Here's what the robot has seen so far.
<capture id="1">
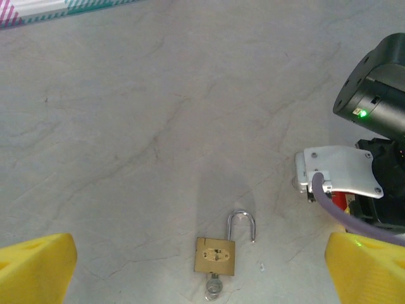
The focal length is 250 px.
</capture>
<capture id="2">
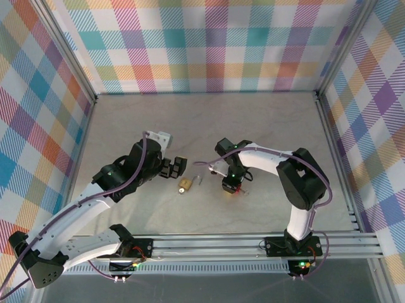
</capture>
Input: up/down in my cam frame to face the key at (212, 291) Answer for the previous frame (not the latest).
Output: down
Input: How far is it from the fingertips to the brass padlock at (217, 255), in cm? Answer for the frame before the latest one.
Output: 22
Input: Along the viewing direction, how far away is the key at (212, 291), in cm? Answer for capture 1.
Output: 29
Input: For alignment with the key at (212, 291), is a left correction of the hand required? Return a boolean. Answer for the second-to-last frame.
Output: false
